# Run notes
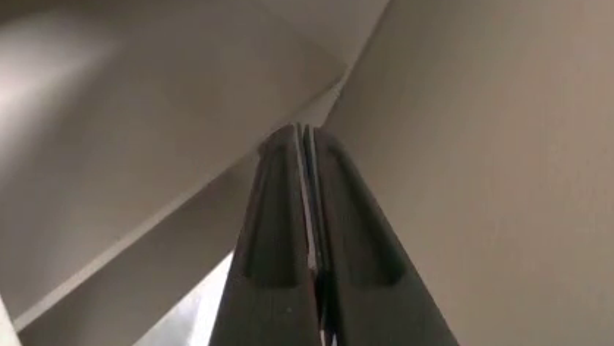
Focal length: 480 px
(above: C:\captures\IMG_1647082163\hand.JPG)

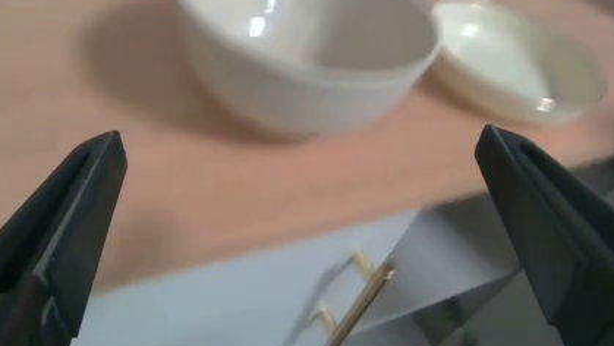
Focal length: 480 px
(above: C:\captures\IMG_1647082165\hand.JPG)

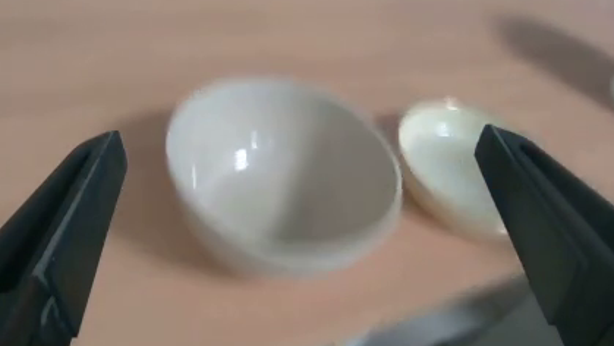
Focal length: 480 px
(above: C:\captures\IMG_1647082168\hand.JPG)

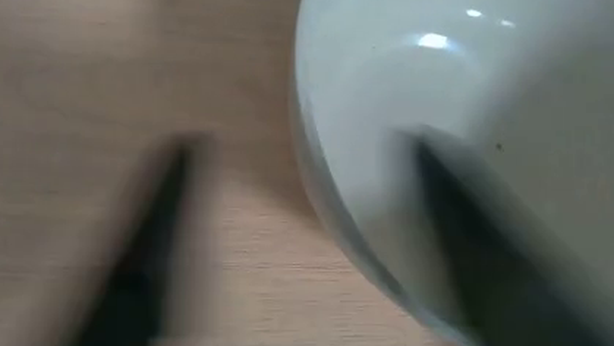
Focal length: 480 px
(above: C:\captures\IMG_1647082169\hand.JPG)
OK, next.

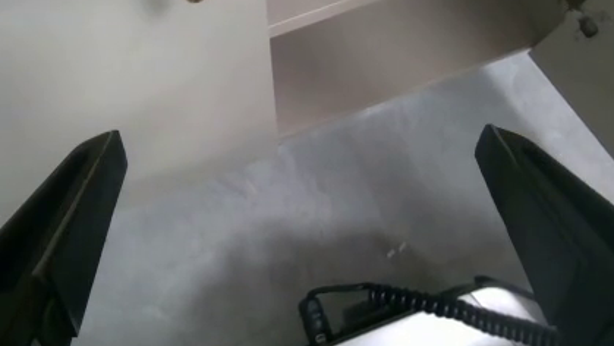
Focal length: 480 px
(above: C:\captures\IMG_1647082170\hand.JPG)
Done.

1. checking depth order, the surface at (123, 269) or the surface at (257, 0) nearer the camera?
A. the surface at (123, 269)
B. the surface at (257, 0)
B.
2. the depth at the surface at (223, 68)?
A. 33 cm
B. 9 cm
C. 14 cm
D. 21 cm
A.
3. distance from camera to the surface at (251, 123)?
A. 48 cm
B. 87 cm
A.
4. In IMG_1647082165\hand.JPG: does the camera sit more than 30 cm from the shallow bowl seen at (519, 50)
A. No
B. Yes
B.
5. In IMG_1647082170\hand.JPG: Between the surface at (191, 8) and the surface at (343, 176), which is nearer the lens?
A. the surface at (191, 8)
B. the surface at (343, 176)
A.
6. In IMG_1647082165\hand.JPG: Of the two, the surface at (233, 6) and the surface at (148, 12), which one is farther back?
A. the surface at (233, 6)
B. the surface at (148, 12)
B.
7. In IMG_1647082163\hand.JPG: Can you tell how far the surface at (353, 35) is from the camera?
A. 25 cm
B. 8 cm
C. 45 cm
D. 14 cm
C.
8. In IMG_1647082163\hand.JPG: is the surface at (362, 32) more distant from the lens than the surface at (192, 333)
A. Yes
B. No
B.
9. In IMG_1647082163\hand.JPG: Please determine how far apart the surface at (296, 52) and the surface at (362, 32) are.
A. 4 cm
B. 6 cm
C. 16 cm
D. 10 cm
B.
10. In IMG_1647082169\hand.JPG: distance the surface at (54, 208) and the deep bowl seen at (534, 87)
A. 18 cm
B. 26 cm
A.
